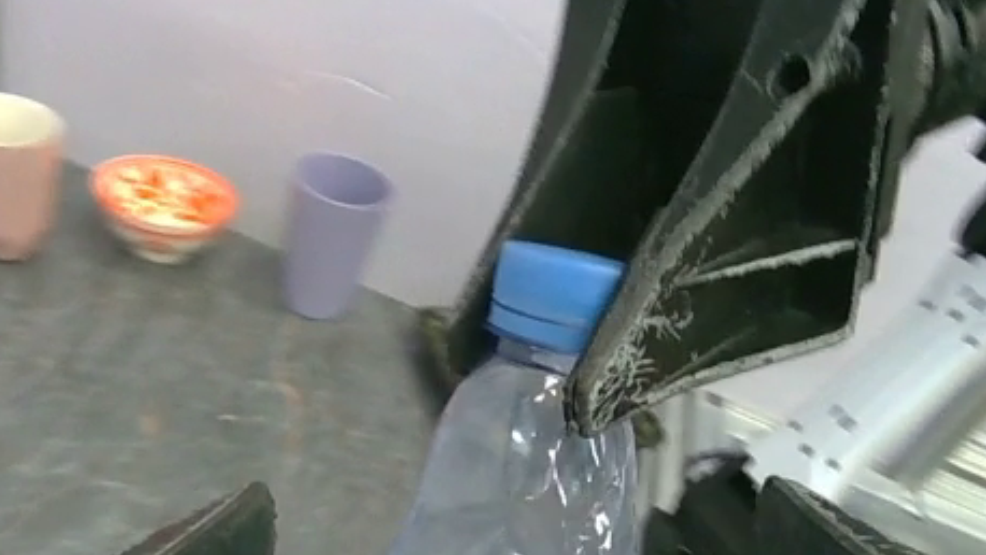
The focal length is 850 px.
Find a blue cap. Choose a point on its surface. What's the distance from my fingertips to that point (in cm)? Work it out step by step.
Where the fingertips would meet: at (513, 495), depth ≈ 14.9 cm
Blue cap: at (550, 291), depth ≈ 17.2 cm
Ahead = object depth - fingertip depth = 17.2 - 14.9 = 2.3 cm
Right of the fingertips ≈ 0.7 cm
Down from the fingertips ≈ -3.9 cm
Straight-line distance = √(ahead² + right² + down²) = √(2.3² + 0.7² + (-3.9)²) = 4.6 cm
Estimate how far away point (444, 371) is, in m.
0.738
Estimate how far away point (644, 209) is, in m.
0.225
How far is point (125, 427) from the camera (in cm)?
59.4
